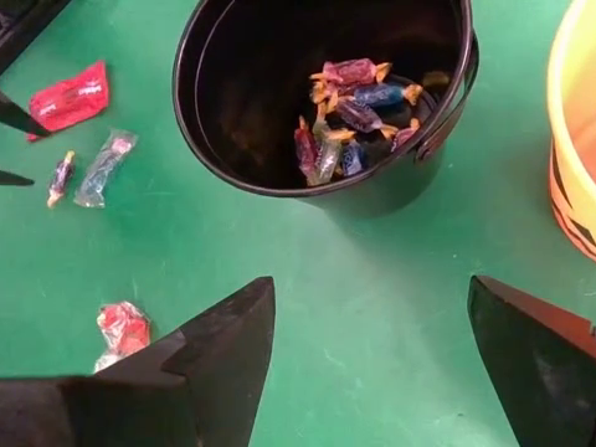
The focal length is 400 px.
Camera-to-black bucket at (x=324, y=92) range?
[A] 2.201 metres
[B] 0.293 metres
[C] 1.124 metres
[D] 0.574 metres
[B] 0.293 metres
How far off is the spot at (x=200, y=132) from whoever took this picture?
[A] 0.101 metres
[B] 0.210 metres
[B] 0.210 metres
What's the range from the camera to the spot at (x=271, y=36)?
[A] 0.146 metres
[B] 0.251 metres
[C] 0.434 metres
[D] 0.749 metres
[B] 0.251 metres
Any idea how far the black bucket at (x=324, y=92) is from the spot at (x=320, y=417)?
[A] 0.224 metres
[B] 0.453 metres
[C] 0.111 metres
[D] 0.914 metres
[A] 0.224 metres
